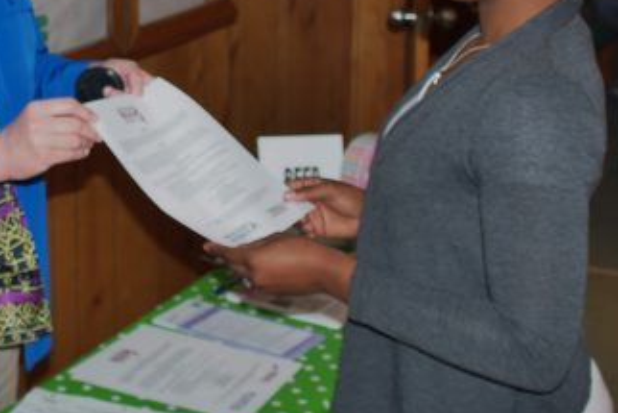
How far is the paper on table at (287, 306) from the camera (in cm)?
244.1
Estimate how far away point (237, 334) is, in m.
2.35
